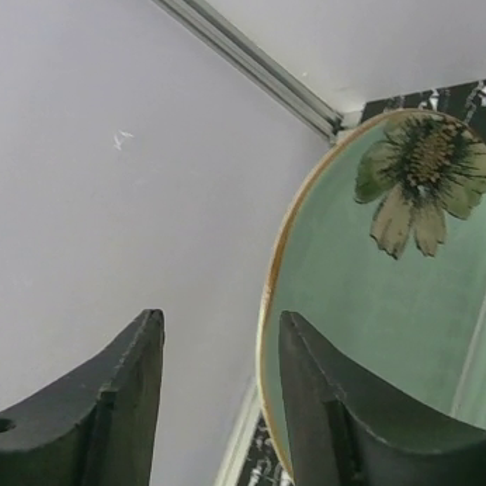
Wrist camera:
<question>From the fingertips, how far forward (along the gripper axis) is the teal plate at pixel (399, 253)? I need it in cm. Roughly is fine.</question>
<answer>around 8 cm</answer>
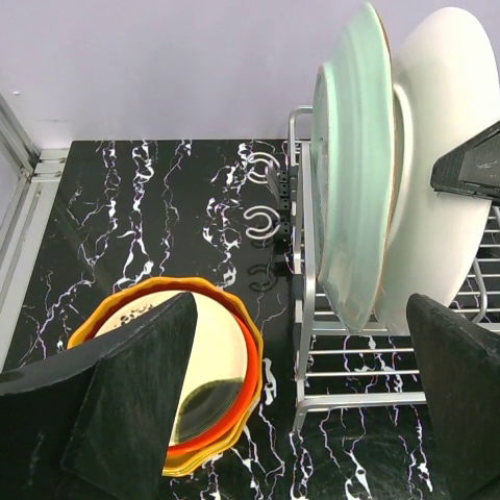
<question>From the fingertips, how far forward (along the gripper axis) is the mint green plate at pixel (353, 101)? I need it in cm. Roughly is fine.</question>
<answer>around 9 cm</answer>
